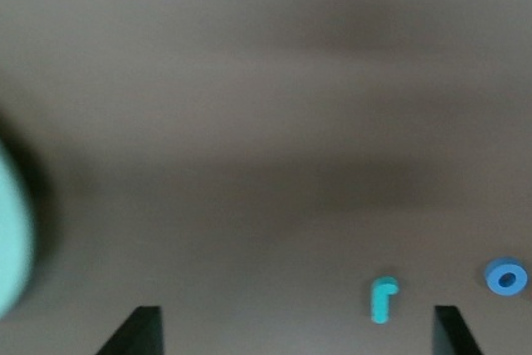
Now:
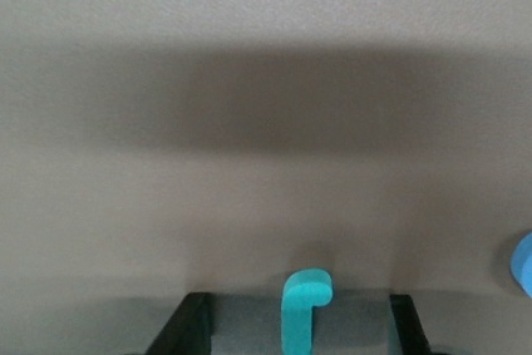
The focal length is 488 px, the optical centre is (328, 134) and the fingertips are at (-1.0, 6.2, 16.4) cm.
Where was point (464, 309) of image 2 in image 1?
[460, 297]
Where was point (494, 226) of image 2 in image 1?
[475, 257]
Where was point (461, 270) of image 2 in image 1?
[459, 277]
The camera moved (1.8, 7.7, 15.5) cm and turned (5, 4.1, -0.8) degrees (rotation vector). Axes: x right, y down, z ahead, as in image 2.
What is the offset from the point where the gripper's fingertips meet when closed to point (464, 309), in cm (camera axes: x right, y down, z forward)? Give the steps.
In image 1: (460, 297)
Lens distortion: small
Corrected for the turn = (460, 297) rotated by (-5, -4.1, 0.8) degrees = (424, 344)
Parallax in x = 424 − 464 = -40 px
Pixels from centre = 424 − 328 = 96 px
Depth = (focal length × move right − pixels from centre × move ahead) / parallax = (488 × 1.8 − 96 × 15.5) / (-40) = (878.4 − 1488) / (-40) = -609.6 / (-40) = 15.2 cm
Right of the camera = (x − centre x) × depth / focal length = (464 − 328) × 15.2 / 488 = 4.2 cm
Down from the camera = (y − centre y) × depth / focal length = (309 − 134) × 15.2 / 488 = 5.5 cm
Offset = (right, down, depth) − fingertips = (4.2, 5.5, 15.2) − (-1.0, 6.2, 16.4) = (5.2, -0.7, -1.2) cm
Would the fingertips close on that exact spot? no
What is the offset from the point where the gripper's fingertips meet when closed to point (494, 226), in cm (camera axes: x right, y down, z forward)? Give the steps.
In image 1: (475, 257)
Lens distortion: small
Corrected for the turn = (475, 257) rotated by (-5, -4.1, 0.8) degrees = (439, 302)
Parallax in y = 302 − 226 = 76 px
Pixels from centre = 302 − 134 = 168 px
Depth = (focal length × move down − pixels from centre × move ahead) / parallax = (488 × 7.7 − 168 × 15.5) / 76 = (3757.6 − 2604) / 76 = 1153.6 / 76 = 15.2 cm
Right of the camera = (x − centre x) × depth / focal length = (494 − 328) × 15.2 / 488 = 5.2 cm
Down from the camera = (y − centre y) × depth / focal length = (226 − 134) × 15.2 / 488 = 2.9 cm
Offset = (right, down, depth) − fingertips = (5.2, 2.9, 15.2) − (-1.0, 6.2, 16.4) = (6.2, -3.3, -1.2) cm
Would the fingertips close on that exact spot? no
